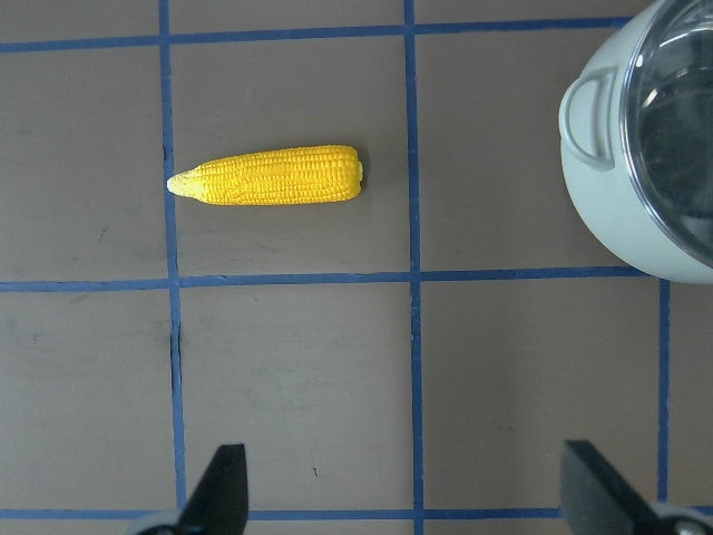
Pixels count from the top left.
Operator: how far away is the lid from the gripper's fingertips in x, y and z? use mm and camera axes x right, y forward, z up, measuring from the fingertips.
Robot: (253, 285, 203)
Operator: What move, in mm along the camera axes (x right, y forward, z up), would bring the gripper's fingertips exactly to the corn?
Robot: (-61, 300, 140)
